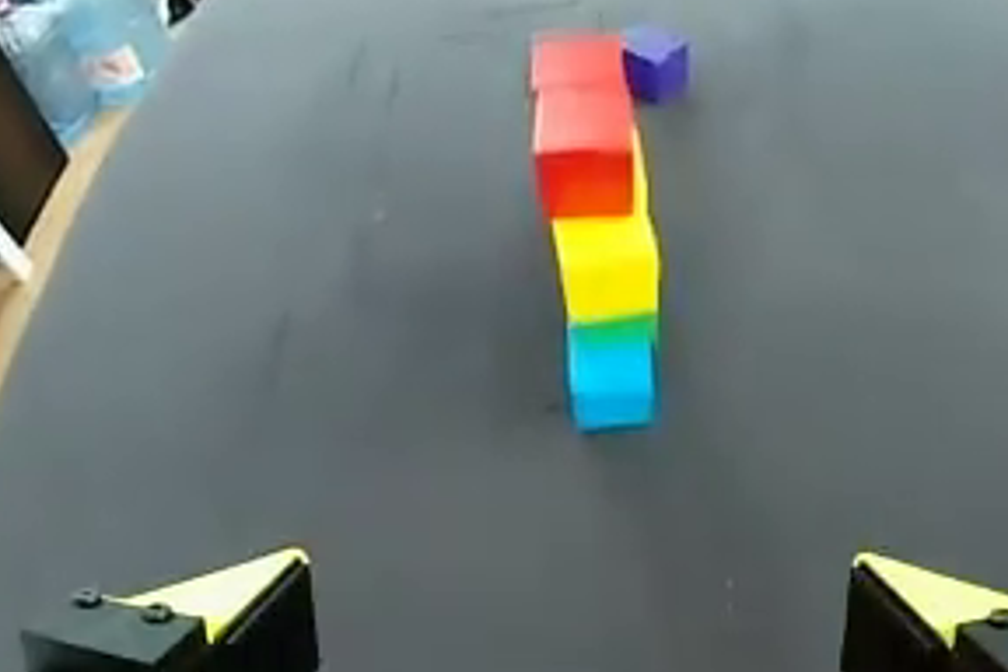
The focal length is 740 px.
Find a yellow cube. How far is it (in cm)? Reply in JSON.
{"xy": [607, 253], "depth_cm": 22.7}
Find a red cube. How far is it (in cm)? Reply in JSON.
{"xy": [586, 124], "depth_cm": 21.9}
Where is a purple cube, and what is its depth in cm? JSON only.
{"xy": [656, 54], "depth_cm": 38.6}
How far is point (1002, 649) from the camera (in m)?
0.07
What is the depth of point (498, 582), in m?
0.26
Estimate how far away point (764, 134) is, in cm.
38.5
